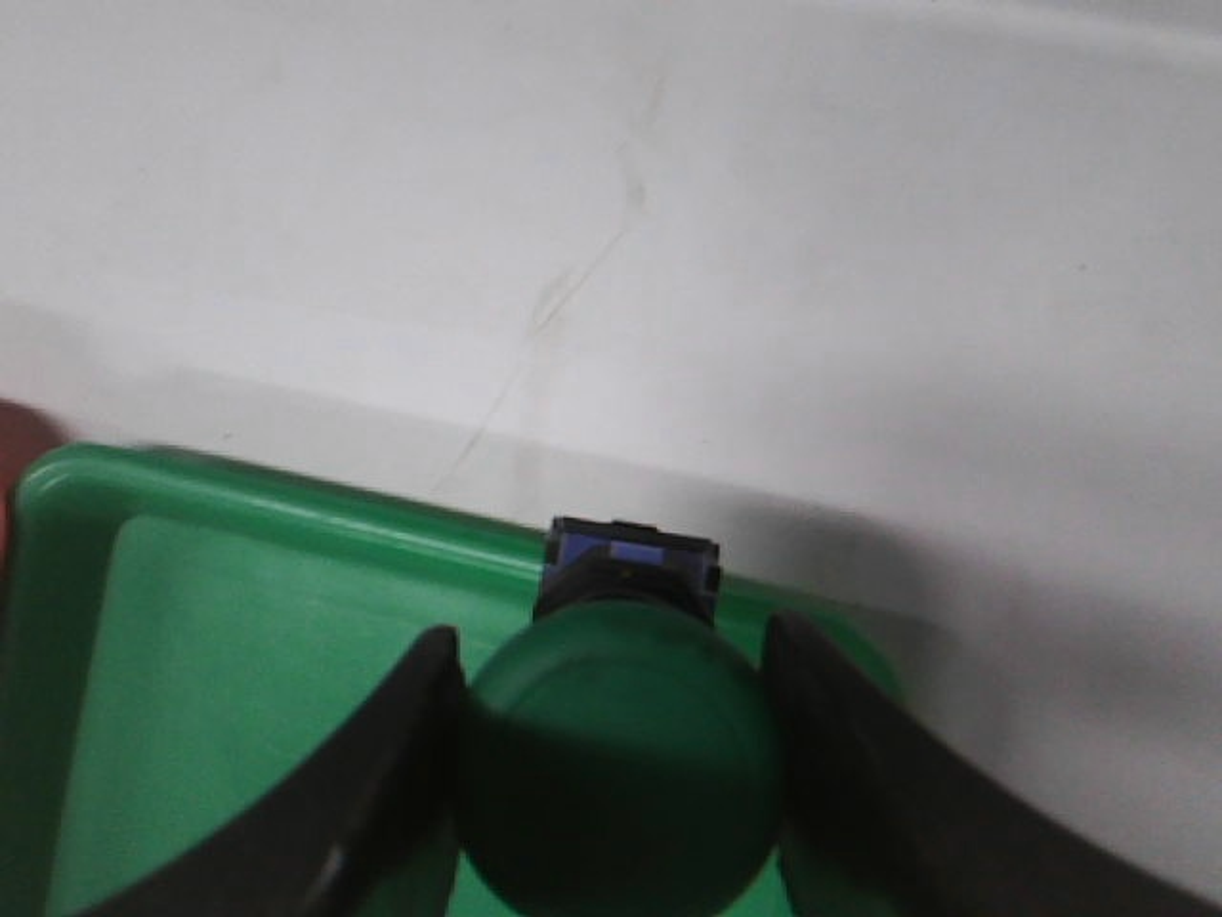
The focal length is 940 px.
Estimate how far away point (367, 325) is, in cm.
27.8
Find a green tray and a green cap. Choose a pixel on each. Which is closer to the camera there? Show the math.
Green tray: at (289, 516), depth ≈ 25.2 cm
Green cap: at (619, 765), depth ≈ 9.3 cm
Comparison: 9.3 < 25.2
Closer: green cap
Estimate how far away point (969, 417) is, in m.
0.258
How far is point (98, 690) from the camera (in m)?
0.285
